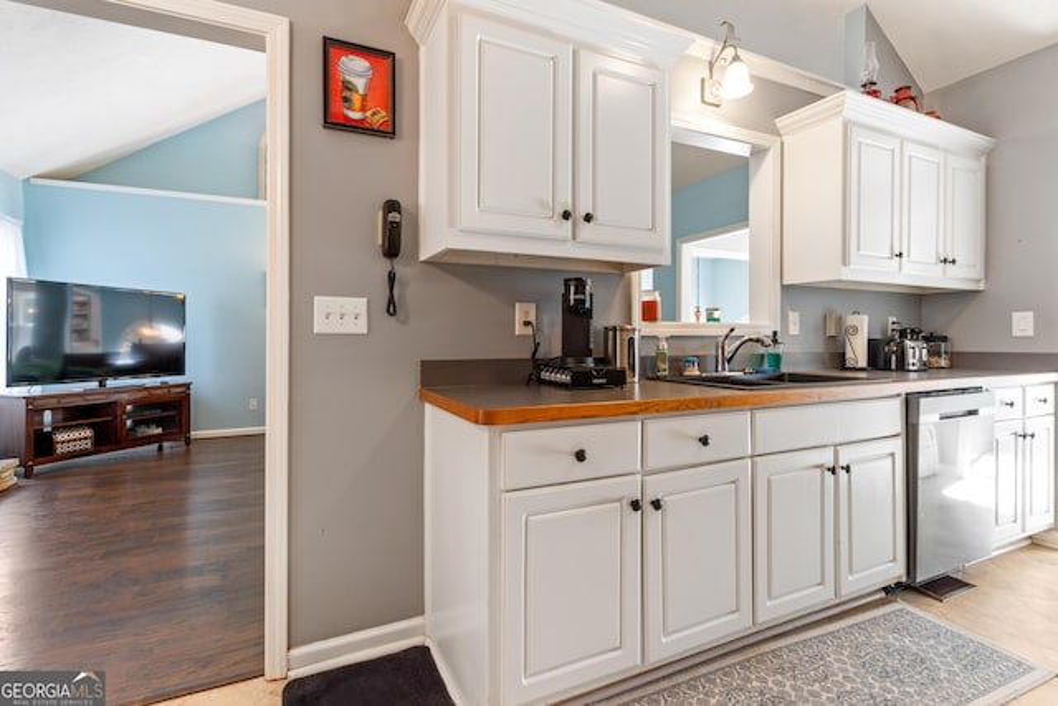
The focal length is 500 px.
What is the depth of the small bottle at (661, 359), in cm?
221.3
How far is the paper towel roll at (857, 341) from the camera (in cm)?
272.7
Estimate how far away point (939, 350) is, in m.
2.986
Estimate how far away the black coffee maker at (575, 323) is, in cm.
186.4
